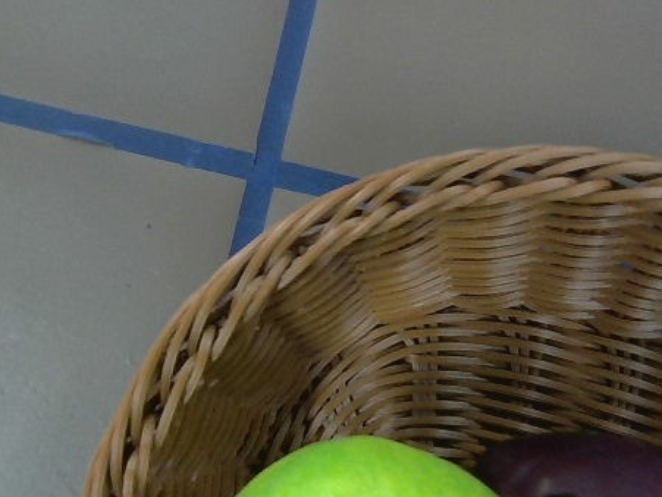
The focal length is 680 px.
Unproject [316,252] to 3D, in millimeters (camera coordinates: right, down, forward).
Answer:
(-4, 1, 174)

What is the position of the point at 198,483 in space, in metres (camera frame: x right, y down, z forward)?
(-0.039, 0.069, 0.198)

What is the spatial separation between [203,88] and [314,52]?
0.042m

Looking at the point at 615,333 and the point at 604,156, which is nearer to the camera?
the point at 604,156

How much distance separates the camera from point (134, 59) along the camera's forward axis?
249mm

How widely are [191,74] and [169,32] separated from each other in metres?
0.017

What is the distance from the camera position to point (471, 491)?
6.46 inches

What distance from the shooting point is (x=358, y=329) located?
220 millimetres

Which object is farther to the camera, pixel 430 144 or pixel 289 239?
pixel 430 144

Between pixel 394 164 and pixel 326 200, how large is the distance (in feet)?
0.243

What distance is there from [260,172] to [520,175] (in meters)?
0.098

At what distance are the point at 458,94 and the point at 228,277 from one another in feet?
0.397

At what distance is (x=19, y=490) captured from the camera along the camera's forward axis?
23.4 centimetres

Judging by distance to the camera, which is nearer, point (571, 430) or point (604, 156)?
point (604, 156)

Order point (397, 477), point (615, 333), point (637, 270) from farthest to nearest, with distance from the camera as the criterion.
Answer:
point (615, 333) → point (637, 270) → point (397, 477)

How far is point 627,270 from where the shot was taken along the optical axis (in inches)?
8.18

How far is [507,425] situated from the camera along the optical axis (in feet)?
0.740

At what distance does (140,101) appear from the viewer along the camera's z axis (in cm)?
24.7

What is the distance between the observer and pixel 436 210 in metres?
0.179

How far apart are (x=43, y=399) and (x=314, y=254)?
128 millimetres

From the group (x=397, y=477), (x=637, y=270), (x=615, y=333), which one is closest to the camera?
(x=397, y=477)

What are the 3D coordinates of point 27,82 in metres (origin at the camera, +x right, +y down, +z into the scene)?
(-0.111, -0.060, 0.248)

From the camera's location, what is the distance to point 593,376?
22.9 centimetres
